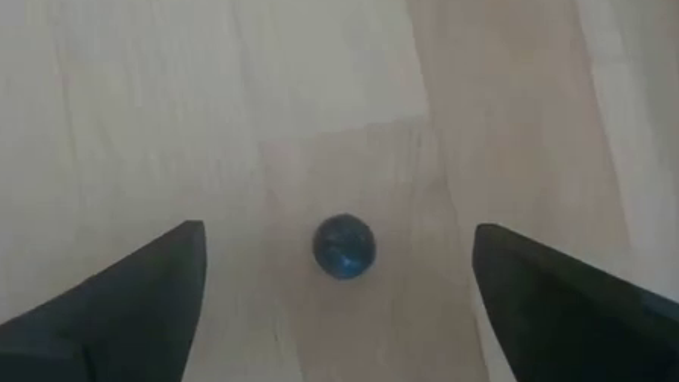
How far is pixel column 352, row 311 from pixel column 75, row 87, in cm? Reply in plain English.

Looks like 9 cm.

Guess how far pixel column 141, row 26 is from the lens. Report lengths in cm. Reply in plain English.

12 cm from the camera.

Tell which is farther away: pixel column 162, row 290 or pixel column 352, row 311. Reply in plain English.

It would be pixel column 352, row 311.

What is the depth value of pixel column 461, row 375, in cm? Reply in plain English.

About 13 cm.

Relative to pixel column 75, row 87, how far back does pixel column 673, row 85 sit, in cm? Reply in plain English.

By about 3 cm.

